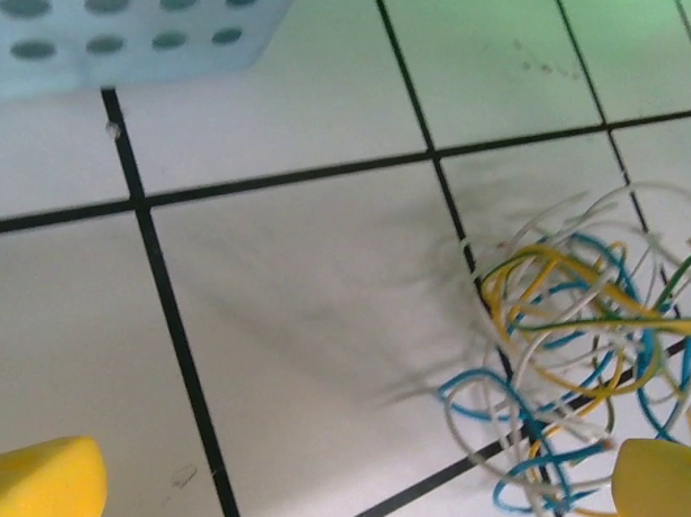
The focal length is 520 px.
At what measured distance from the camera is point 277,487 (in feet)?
0.437

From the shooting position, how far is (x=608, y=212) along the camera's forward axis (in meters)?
0.210

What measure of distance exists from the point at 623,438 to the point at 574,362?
3.7cm

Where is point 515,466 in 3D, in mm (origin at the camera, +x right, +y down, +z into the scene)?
(54, 66, 161)

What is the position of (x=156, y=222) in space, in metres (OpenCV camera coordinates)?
(-0.050, -0.009, 0.137)

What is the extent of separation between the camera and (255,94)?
15.9 centimetres

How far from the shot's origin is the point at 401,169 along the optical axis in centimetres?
17.6

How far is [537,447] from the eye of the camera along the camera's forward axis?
0.168 metres

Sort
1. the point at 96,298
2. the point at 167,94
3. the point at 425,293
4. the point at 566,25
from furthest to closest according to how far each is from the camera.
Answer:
1. the point at 566,25
2. the point at 425,293
3. the point at 167,94
4. the point at 96,298

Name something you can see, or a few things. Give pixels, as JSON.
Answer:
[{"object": "cables", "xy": [588, 351]}]

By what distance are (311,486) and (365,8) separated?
159 millimetres

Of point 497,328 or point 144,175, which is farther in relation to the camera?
point 497,328

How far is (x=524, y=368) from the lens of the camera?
177 millimetres

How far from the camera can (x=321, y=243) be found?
156 millimetres

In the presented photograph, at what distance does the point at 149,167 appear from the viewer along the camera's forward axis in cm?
14.0

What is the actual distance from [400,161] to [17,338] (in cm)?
12.2

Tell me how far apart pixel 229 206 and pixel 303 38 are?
0.066 m

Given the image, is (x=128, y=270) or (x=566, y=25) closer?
(x=128, y=270)
